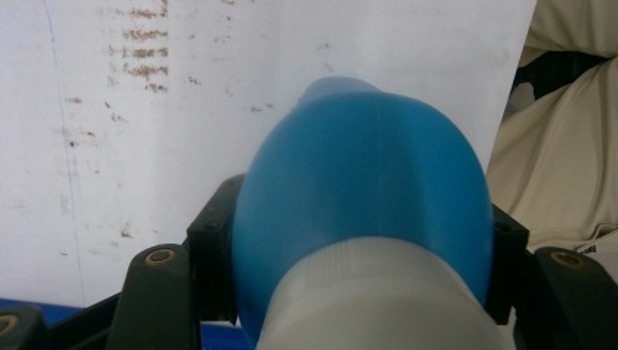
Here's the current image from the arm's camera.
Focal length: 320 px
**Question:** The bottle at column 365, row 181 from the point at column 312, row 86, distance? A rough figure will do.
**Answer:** 0.15 m

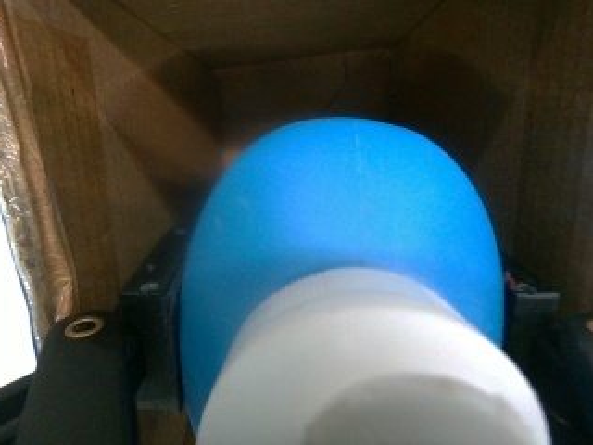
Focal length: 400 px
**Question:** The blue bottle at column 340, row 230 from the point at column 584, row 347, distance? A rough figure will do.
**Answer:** 0.04 m

